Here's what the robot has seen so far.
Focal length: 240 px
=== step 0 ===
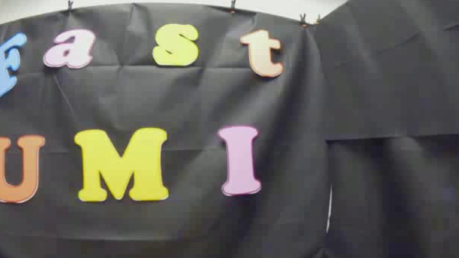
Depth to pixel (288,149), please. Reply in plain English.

The camera is 101.9 centimeters from pixel (288,149).

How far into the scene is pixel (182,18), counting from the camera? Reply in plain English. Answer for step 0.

Roughly 101.3 centimeters.

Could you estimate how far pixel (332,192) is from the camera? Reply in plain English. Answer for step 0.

That's 99.2 centimeters.

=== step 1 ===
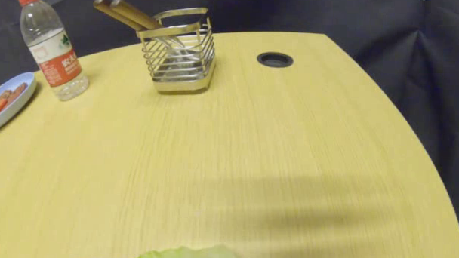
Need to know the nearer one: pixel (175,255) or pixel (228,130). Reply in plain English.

pixel (175,255)

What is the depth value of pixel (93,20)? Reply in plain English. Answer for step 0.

Its depth is about 88.2 centimeters.

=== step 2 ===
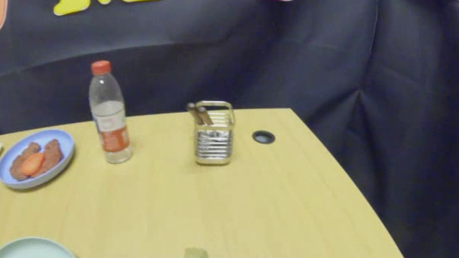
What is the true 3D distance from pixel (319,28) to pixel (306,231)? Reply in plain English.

That's roughly 73.1 centimeters.

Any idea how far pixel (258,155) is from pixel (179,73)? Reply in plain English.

Approximately 40.4 centimeters.

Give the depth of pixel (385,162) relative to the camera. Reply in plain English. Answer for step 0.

About 75.1 centimeters.

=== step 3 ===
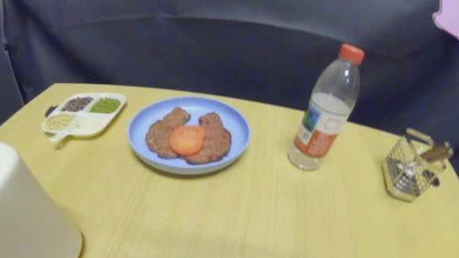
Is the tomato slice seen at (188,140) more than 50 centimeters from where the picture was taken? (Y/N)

N

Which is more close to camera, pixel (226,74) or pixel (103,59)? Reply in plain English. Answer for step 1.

The closer one is pixel (226,74).

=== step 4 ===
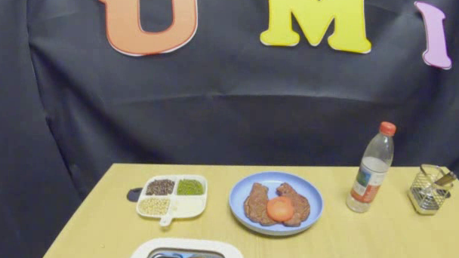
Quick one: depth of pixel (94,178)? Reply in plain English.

Estimated at 79.3 centimeters.

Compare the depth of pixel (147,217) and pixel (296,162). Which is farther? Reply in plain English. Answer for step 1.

pixel (296,162)

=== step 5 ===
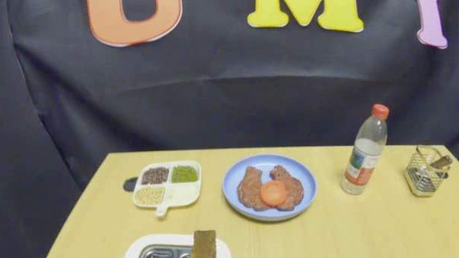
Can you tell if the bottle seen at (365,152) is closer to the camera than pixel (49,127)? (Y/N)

Y

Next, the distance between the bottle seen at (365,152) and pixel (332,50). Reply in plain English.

About 40.2 centimeters, straight-line.

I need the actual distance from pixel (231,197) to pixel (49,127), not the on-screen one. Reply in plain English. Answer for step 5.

About 67.2 centimeters, straight-line.

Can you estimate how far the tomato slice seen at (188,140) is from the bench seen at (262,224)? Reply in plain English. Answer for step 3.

About 18.9 centimeters apart.

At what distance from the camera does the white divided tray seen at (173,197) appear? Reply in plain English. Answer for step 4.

The camera is 52.2 centimeters from the white divided tray seen at (173,197).

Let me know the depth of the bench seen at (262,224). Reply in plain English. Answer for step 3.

Somewhere near 28.7 centimeters.

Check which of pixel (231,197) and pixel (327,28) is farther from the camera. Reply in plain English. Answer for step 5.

I'd go with pixel (327,28).

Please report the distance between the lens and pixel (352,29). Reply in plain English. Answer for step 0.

Its depth is about 92.6 centimeters.

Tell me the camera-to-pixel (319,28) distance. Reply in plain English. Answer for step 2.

Pixel (319,28) sits about 73.2 centimeters away.

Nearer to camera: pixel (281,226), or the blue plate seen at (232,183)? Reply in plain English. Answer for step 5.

That's pixel (281,226).

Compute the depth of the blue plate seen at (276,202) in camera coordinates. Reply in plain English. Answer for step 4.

About 48.5 centimeters.

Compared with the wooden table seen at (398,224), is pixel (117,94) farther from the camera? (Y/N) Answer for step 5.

Y

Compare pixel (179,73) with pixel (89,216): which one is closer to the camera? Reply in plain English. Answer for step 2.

Pixel (89,216).

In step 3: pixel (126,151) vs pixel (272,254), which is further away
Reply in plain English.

Pixel (126,151) is the more distant one.

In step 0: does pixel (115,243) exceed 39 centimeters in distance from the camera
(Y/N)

Y

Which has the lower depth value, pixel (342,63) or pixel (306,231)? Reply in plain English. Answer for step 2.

I'd say pixel (306,231).

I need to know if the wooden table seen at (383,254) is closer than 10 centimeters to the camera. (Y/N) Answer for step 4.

N

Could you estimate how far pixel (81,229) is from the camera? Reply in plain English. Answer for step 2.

The depth is 29.3 centimeters.

